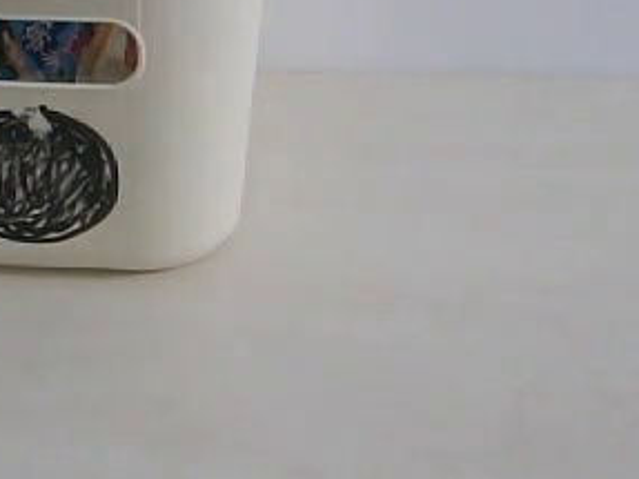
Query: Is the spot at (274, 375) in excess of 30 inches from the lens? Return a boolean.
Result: false
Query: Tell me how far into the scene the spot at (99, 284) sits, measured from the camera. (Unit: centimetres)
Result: 47
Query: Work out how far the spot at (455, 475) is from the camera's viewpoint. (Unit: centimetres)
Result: 38
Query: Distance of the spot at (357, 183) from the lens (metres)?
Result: 0.56
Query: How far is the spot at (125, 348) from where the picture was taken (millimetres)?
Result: 432
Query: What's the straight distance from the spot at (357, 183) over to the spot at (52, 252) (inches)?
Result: 7
